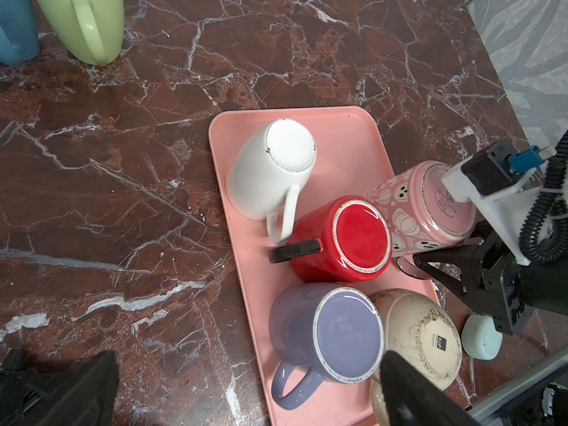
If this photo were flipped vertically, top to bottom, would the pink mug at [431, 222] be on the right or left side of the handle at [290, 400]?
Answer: Right
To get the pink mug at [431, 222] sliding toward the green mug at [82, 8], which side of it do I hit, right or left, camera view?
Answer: Right
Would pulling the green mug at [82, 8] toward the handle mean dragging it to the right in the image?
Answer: Yes
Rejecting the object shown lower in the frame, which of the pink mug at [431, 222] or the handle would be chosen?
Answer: The pink mug
